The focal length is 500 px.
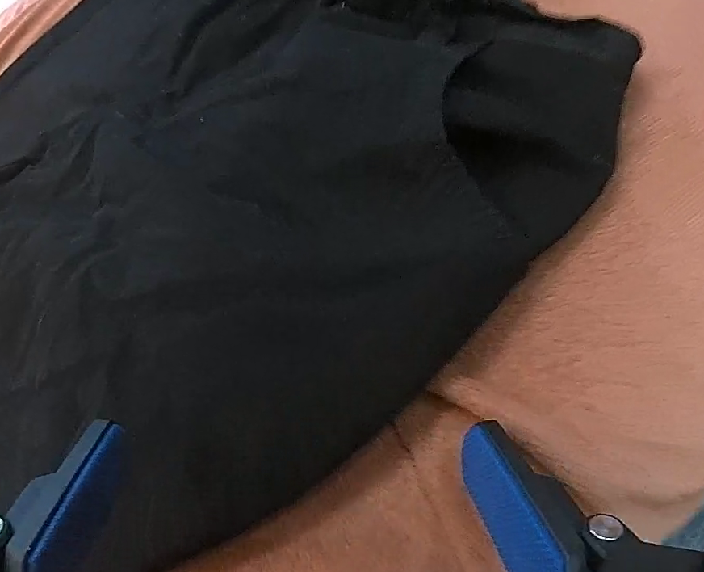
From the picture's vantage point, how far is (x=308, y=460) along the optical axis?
0.162m

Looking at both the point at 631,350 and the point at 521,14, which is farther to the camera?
the point at 521,14

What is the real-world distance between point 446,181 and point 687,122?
0.396 ft

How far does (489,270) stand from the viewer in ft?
0.550

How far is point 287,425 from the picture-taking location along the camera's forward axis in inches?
6.45

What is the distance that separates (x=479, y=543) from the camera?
13.9 cm

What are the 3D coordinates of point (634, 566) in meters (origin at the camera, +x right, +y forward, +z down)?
(0.049, 0.065, 0.046)

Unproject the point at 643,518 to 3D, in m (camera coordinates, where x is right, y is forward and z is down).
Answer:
(0.092, 0.125, 0.070)

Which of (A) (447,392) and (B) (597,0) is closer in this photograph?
(A) (447,392)

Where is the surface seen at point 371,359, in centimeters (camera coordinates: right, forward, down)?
(0.7, 16.6, 2.4)

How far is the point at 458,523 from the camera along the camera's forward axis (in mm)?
144

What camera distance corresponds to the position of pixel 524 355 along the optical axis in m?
0.161

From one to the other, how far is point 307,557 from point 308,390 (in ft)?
0.190

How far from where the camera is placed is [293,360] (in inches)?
6.65

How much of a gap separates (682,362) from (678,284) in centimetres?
2.9

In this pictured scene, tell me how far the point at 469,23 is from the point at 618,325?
5.99 inches

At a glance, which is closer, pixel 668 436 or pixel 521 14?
pixel 668 436

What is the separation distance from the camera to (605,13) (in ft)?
0.721

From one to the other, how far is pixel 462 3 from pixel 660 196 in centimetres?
12.9

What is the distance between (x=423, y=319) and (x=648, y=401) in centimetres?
8.2

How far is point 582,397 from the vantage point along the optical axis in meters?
0.148
